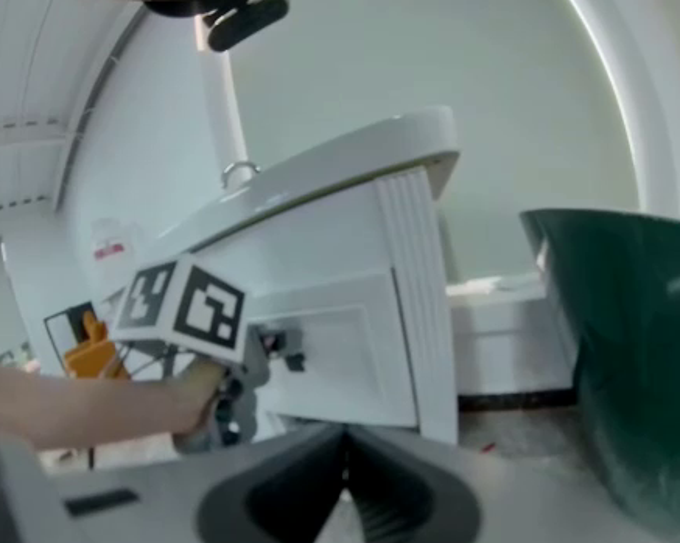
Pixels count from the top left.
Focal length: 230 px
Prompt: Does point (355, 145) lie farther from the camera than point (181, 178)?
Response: No.

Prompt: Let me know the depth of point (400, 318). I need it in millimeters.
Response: 244 mm.

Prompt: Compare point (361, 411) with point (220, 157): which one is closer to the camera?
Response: Point (361, 411).

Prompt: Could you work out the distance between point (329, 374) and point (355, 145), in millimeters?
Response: 269 mm.

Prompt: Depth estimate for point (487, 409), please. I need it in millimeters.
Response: 650 mm.

